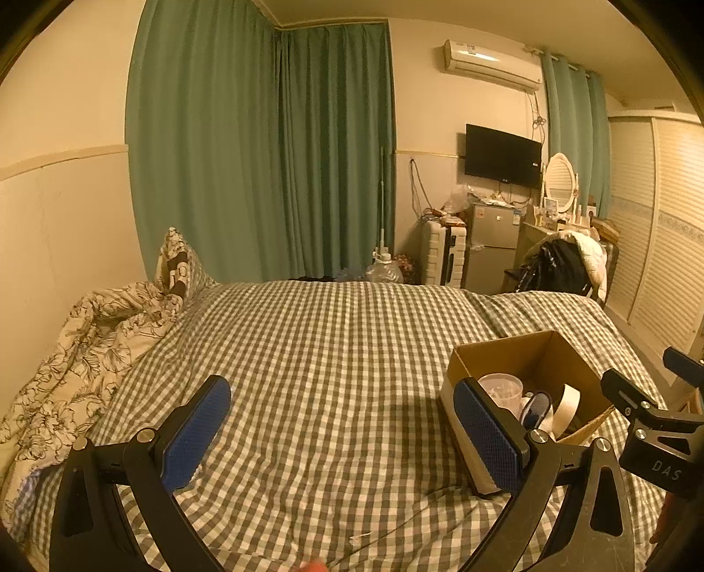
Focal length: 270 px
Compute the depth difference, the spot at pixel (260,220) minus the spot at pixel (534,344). 134.0 cm
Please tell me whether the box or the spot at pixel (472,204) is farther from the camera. the spot at pixel (472,204)
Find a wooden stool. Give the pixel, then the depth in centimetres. not visible
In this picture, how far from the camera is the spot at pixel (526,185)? 172.7 cm
